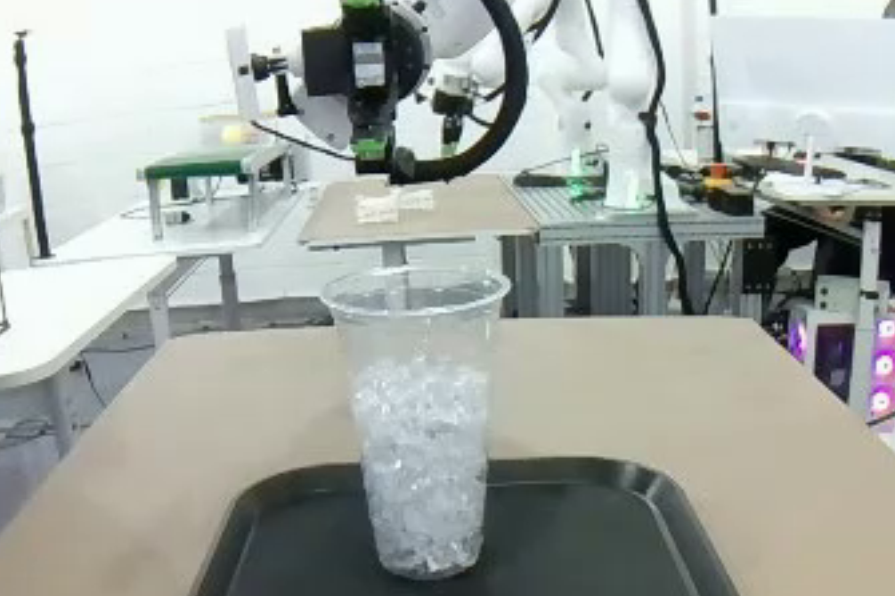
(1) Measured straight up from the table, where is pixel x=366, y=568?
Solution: 0.0 centimetres.
